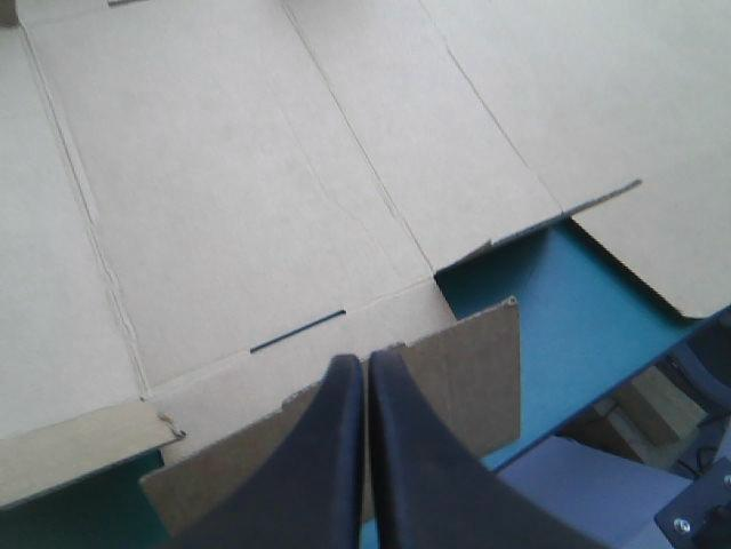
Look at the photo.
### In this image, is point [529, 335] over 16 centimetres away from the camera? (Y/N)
Y.

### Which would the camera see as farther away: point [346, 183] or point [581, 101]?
Point [581, 101].

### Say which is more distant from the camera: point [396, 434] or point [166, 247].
Point [166, 247].

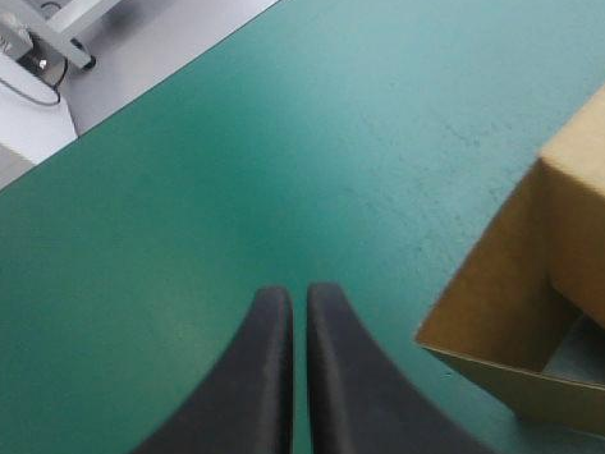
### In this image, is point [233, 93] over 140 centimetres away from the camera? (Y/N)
N.

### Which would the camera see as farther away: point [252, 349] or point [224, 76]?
Point [224, 76].

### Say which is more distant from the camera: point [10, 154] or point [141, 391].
Point [10, 154].

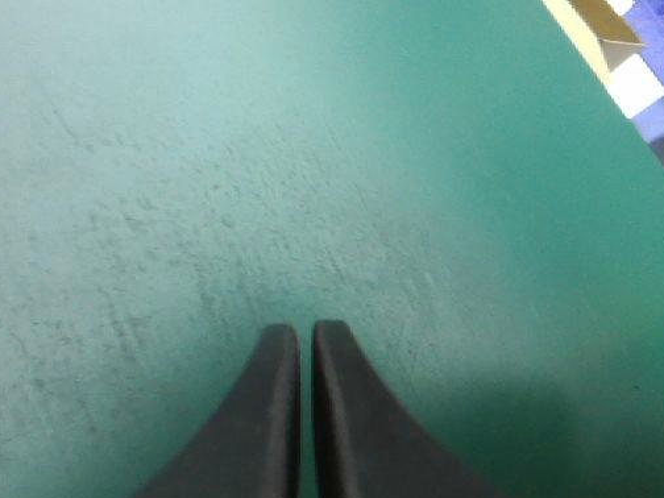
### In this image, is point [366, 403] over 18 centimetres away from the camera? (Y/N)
N.

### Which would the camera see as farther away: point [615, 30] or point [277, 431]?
Point [615, 30].

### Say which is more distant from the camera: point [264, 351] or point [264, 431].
Point [264, 351].

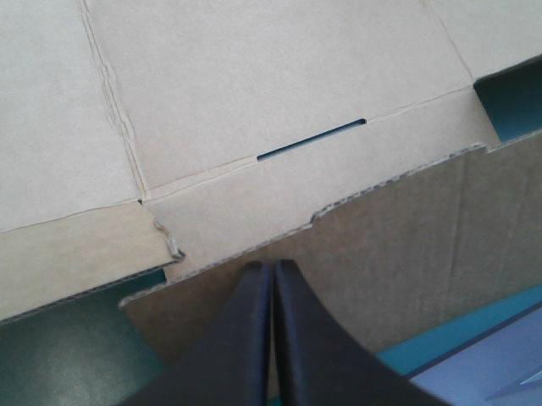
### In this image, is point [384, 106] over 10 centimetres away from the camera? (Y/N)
Y.

